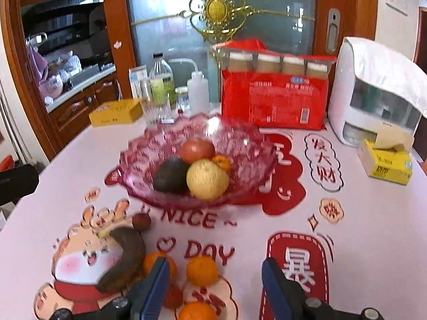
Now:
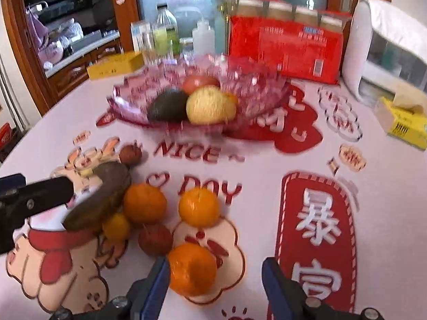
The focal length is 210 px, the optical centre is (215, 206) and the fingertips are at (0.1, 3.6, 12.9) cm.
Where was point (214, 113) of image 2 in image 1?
[210, 189]
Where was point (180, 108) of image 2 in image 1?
[181, 178]
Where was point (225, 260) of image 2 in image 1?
[223, 309]
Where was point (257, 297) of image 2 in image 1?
out of view
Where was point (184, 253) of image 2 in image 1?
[191, 305]
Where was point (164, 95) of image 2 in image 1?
[167, 164]
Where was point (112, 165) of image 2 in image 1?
[127, 232]
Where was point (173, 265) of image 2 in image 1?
[183, 315]
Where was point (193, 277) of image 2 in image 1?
out of view
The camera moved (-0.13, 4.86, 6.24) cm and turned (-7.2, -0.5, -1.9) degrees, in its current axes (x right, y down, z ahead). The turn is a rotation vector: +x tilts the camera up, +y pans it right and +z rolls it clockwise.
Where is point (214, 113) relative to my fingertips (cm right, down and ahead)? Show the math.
Match in image 1: (210, 189)
Lens distortion: too large to triangulate
Depth ≈ 24.2 cm
Right of the camera ≈ -0.2 cm
Down from the camera ≈ -11.6 cm
From the fingertips = (right, down, depth) − fingertips = (-0.2, -11.6, 24.2) − (0.1, 3.6, 12.9) = (-0.3, -15.2, 11.3) cm
Is that point where the fingertips would close? no
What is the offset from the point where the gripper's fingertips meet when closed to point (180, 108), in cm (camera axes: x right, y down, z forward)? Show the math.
Match in image 1: (181, 178)
Lens distortion: too large to triangulate
Depth ≈ 27.0 cm
Right of the camera ≈ -5.0 cm
Down from the camera ≈ -13.9 cm
From the fingertips = (right, down, depth) − fingertips = (-5.0, -13.9, 27.0) − (0.1, 3.6, 12.9) = (-5.1, -17.5, 14.1) cm
Is that point where the fingertips would close? no
